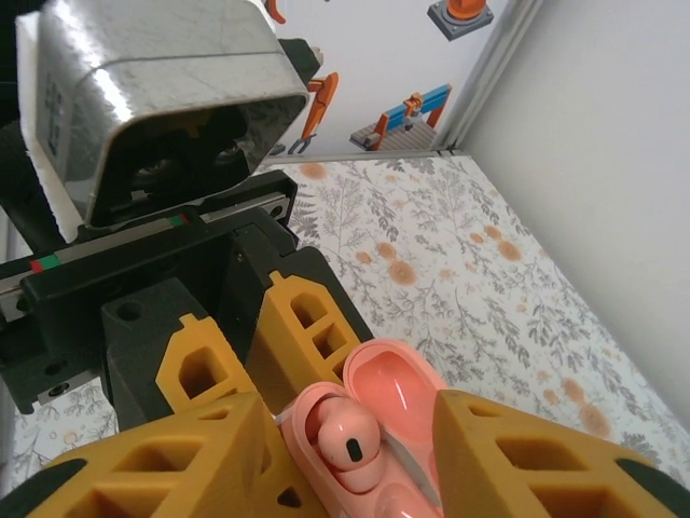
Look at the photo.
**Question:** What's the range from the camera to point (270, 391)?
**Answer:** 140 mm.

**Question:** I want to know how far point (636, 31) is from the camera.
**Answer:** 571 mm.

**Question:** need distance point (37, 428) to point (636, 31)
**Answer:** 823 mm.

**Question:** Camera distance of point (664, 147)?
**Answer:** 558 mm.

